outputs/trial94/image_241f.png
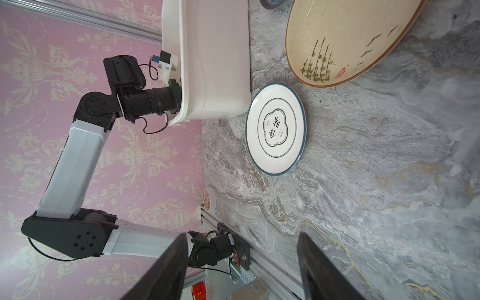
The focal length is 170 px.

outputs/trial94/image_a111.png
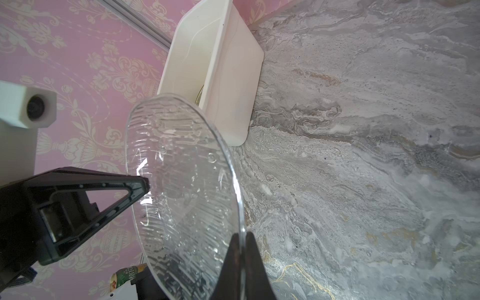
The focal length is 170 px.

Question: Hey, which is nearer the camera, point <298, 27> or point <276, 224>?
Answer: point <276, 224>

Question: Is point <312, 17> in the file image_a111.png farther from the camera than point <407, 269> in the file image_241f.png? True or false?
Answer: True.

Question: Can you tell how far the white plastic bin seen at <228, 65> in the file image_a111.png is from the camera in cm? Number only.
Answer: 37.1

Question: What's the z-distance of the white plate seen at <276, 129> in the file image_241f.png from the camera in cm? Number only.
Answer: 35.8

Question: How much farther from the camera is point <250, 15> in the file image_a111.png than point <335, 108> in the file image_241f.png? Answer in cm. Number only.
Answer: 30.5

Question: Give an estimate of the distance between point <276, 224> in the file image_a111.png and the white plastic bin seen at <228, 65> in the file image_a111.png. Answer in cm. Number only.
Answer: 34.1

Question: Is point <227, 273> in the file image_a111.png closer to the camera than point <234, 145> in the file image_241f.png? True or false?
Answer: True.

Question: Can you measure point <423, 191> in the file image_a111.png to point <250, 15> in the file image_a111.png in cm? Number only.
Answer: 61.6

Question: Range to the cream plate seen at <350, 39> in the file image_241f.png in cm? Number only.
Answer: 23.2

